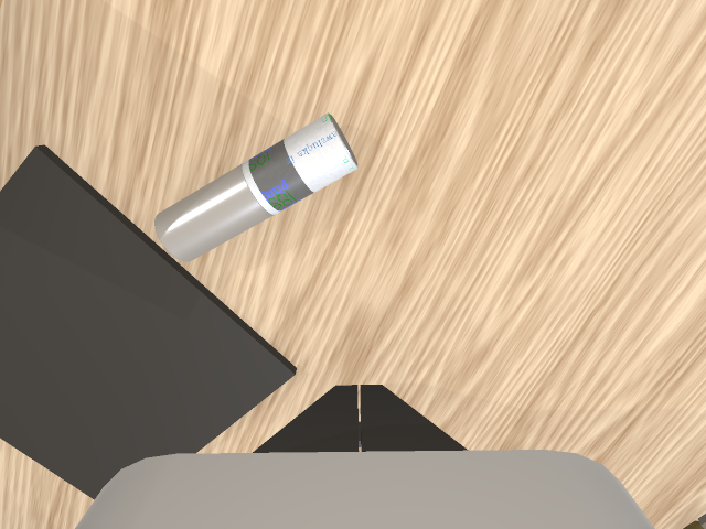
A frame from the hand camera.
[request] is it lined up with the tile near 110,336 within 3 centimeters or not
[reply] No
[request] What distance along the pointing axis separates the jaws from the tile near 110,336? Measure in centimetres. Tell me briefly.
[reply] Estimated 0.7 centimeters.
[request] Tell me whether the battery near 256,190 is left or right of the end effector. Answer in a sentence.
[reply] Pretty sure it's left.
[request] How far forward of the tool tip is the spot at 29,62, along the tool axis? Measure in centimetres. Tell me briefly.
[reply] Still 0.8 centimeters.
[request] please estimate depth for the battery near 256,190
Measure in centimetres. Tell me briefly.
[reply] Maybe 9.5 centimeters.
[request] Seen from my wrist camera, is the battery near 256,190 above or below my line, and how far? Measure in centimetres. Answer in a sentence.
[reply] Go 6.1 centimeters up.
